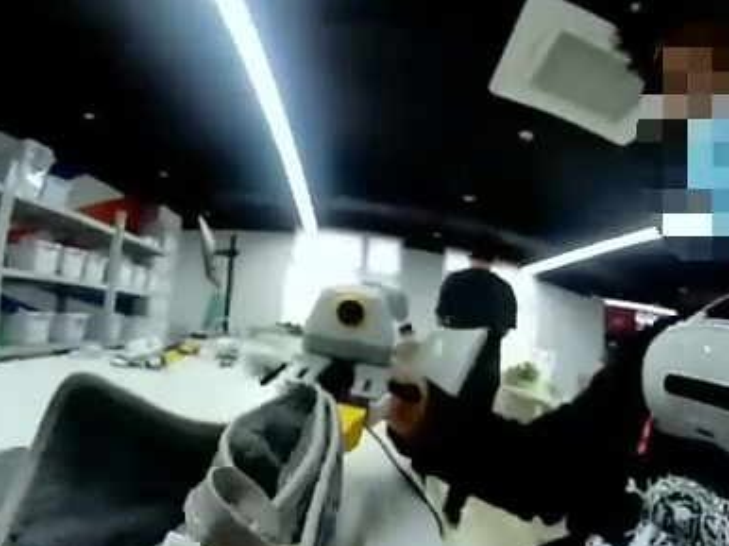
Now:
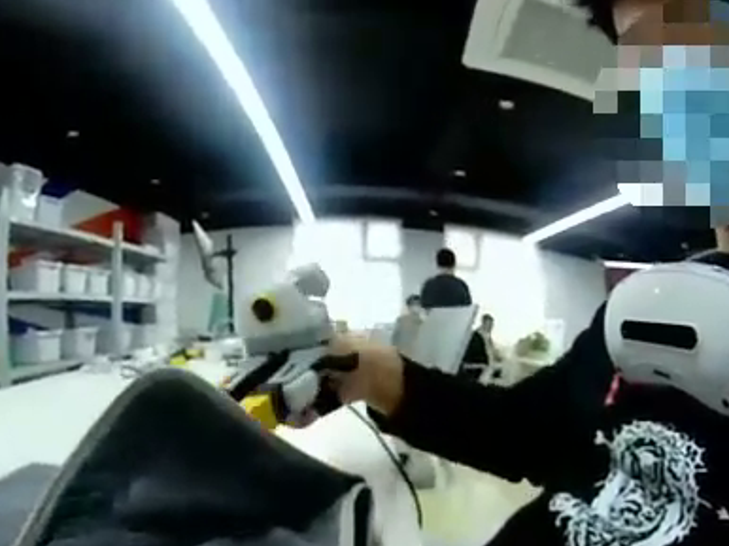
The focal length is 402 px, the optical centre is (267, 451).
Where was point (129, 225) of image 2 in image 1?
[132, 215]
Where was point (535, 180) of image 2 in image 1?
[542, 212]
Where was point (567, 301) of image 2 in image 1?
[560, 334]
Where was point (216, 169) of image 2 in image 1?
[226, 168]
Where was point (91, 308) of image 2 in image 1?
[85, 295]
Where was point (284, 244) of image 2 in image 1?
[284, 251]
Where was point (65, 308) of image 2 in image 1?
[58, 291]
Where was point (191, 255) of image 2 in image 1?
[192, 252]
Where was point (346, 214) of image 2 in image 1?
[349, 227]
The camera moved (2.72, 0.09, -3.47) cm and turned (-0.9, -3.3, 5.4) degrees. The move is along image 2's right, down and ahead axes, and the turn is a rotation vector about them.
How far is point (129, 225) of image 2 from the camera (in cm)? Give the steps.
Same point in image 1: (132, 215)
Lens distortion: too large to triangulate
Depth ~ 418.6 cm
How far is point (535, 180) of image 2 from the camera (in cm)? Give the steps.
Same point in image 1: (542, 212)
Lens distortion: too large to triangulate
Depth ~ 285.3 cm
